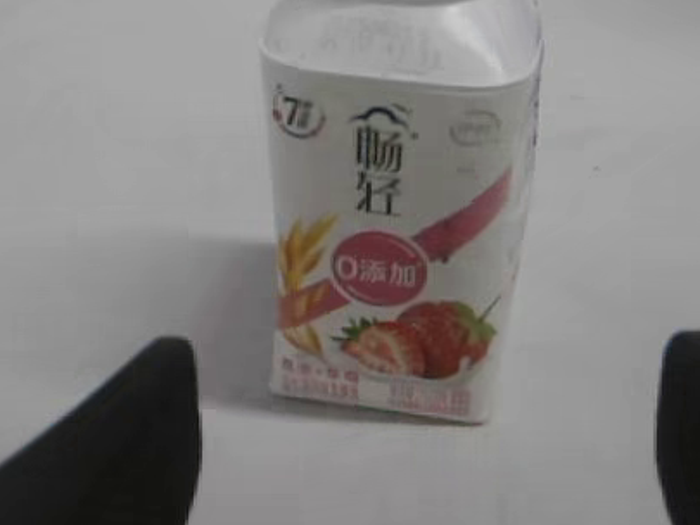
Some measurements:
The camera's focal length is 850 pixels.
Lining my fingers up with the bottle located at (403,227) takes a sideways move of 0.004 m left.
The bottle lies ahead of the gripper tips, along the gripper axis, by 0.054 m.
